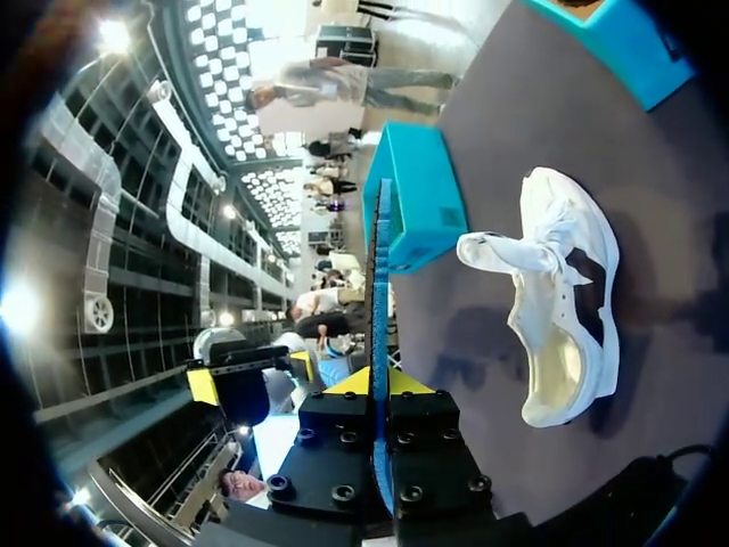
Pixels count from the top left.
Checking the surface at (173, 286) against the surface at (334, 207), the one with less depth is the surface at (173, 286).
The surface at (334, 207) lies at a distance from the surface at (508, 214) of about 6.78 m.
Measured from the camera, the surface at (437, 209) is 0.45 m away.
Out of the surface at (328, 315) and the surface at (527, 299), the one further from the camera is the surface at (328, 315).
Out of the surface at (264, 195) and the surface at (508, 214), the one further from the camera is the surface at (264, 195).
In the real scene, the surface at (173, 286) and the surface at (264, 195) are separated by 3.99 m, point to point.
